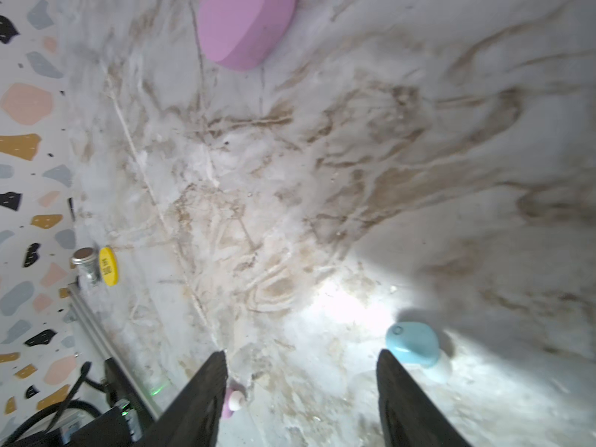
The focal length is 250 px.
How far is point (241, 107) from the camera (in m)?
0.163
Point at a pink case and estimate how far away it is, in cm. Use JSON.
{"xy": [244, 31], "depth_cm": 12.2}
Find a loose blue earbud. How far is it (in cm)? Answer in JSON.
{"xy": [411, 342], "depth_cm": 10.9}
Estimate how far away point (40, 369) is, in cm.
51.1
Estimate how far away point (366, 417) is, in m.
0.136
